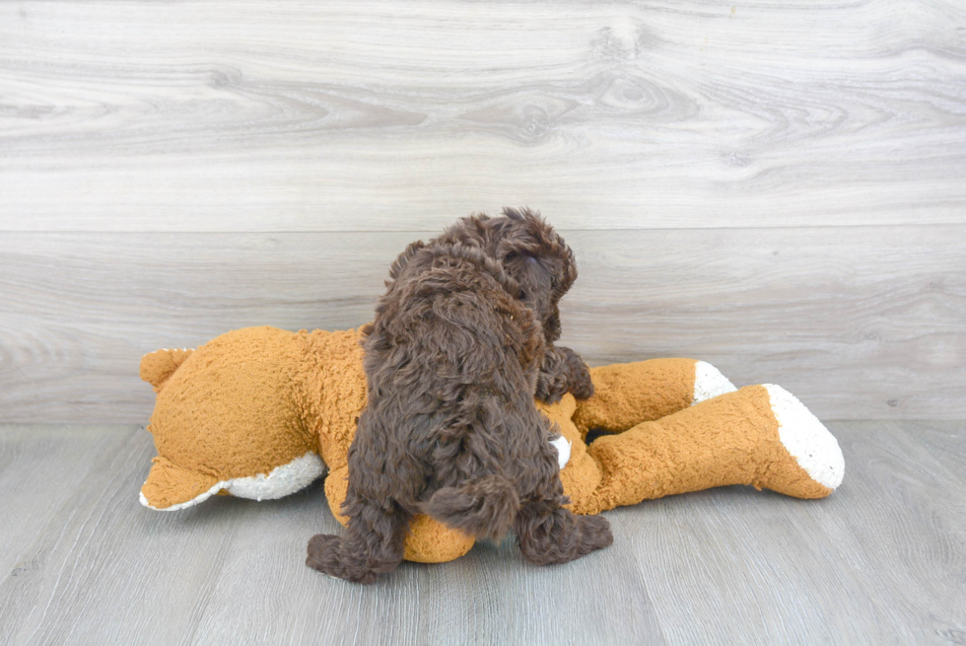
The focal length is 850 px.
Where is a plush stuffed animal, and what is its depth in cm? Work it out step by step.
Position in the image: (318, 405)
Opposite edges: (151, 420), (836, 445)
Span in pixels = sqrt((836 - 151)**2 + (445 - 420)**2) = 685 px
True span ~ 63.4 cm
Distance = focal length * true span / span in pixels = 850 * 63.4 / 685 = 78.7 cm
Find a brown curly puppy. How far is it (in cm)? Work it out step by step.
Position in the image: (463, 401)
Opposite edges: (375, 579), (508, 209)
Span in pixels = sqrt((508 - 375)**2 + (579 - 209)**2) = 393 px
True span ~ 31.2 cm
Distance = focal length * true span / span in pixels = 850 * 31.2 / 393 = 67.5 cm
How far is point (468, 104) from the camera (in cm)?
86.3
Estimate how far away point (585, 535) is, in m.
0.74
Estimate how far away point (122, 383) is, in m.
0.96
